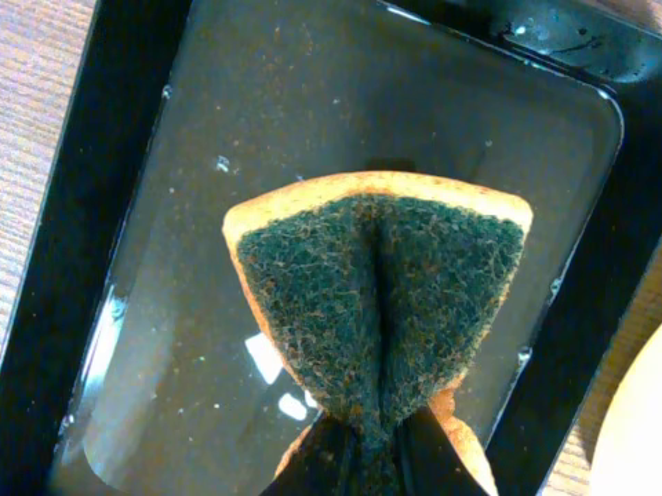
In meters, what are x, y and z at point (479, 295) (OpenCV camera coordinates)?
(0.026, 0.008, 0.077)

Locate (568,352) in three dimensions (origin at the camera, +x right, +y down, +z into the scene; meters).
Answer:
(0.088, 0.039, 0.158)

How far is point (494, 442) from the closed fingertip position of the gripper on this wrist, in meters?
0.120

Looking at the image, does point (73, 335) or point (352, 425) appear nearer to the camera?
point (352, 425)

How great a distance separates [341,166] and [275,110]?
0.033m

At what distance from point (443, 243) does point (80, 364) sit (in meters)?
0.179

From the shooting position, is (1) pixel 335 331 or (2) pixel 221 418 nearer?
(1) pixel 335 331

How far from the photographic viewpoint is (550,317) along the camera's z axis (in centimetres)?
17.4

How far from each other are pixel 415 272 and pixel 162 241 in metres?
0.136

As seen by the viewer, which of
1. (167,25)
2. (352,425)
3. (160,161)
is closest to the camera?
(352,425)

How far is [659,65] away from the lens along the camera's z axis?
5.10 inches

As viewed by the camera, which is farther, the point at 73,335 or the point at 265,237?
the point at 73,335

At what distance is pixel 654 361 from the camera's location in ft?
0.547

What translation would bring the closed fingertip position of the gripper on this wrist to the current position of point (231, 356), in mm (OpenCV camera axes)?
(-50, 11, 97)

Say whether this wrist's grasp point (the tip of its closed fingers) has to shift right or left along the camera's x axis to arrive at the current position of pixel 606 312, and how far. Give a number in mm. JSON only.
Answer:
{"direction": "right", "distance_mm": 87}

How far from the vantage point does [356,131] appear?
17.3 centimetres

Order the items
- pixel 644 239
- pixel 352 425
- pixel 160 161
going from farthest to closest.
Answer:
pixel 160 161 > pixel 644 239 > pixel 352 425

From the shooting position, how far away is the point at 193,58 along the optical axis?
175 millimetres

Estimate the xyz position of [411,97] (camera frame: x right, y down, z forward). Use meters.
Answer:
(0.031, -0.058, 0.169)

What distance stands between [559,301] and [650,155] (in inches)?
2.48

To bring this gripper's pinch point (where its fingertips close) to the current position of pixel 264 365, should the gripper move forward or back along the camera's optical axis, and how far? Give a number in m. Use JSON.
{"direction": "forward", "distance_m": 0.097}

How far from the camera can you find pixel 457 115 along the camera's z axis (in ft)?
0.553

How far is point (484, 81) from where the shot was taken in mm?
166

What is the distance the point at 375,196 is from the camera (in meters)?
0.081

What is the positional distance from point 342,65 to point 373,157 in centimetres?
3.6

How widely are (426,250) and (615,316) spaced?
0.338ft

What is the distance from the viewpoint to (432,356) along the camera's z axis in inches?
3.03
